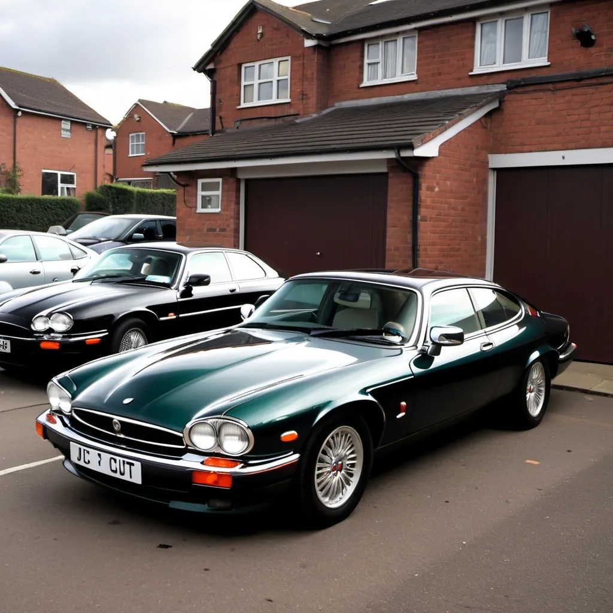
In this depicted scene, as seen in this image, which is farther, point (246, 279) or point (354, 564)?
point (246, 279)

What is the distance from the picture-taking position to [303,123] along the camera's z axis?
1450 centimetres

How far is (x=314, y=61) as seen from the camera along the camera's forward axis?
1485 cm

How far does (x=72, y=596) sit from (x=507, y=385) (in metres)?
3.91

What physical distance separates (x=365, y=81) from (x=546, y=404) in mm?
9134

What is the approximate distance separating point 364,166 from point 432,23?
10.7 feet

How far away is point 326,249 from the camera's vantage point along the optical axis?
41.7 feet

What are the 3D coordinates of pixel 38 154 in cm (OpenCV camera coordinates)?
(-1227, -695, 3481)

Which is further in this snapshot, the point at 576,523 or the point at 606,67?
the point at 606,67

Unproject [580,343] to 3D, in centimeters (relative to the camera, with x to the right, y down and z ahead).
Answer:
(389, 53, 1080)

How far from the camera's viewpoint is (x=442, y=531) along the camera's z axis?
14.2ft

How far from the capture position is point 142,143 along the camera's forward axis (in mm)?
41500

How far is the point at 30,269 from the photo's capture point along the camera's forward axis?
11742 millimetres

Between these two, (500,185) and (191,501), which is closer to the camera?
(191,501)

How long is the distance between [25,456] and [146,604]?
102 inches

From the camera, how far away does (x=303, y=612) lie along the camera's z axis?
3.32 m

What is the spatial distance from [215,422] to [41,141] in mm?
34206

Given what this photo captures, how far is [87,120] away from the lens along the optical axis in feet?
121

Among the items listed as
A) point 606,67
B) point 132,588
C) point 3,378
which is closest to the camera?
point 132,588

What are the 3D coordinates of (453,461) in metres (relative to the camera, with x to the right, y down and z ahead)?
(1.11, 1.17, 5.74)

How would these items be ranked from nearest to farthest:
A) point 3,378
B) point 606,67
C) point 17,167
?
1. point 3,378
2. point 606,67
3. point 17,167

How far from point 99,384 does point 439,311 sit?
8.10ft

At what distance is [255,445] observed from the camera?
3.86 metres
